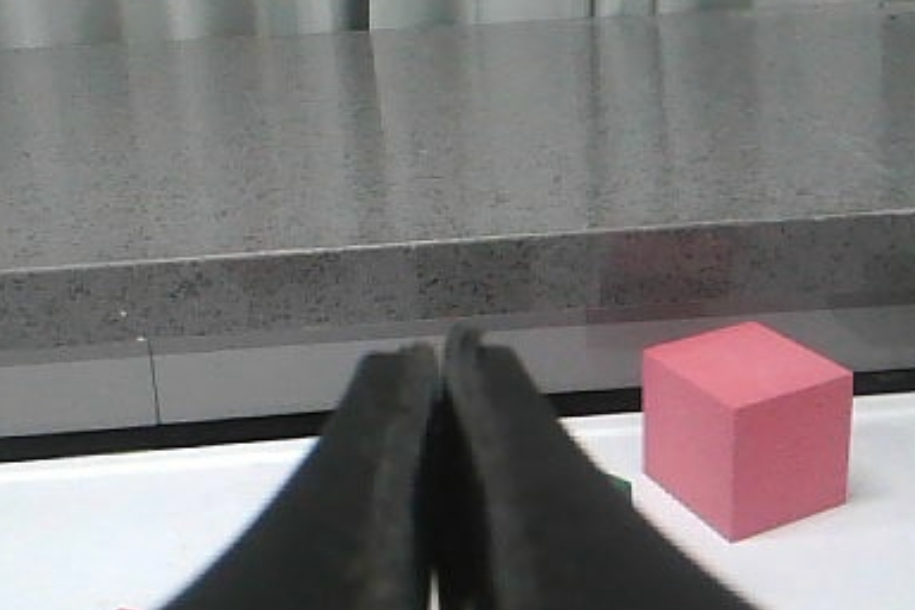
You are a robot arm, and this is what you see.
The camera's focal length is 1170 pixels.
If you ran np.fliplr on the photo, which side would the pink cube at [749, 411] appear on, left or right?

left

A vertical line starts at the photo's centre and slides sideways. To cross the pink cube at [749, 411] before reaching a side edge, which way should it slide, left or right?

right

